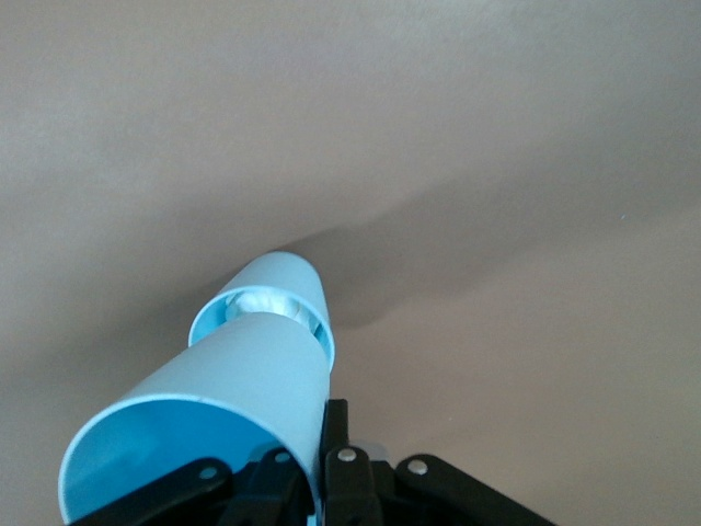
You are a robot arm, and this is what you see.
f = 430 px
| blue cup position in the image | (208, 423) |
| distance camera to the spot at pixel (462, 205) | 27.9 centimetres. |
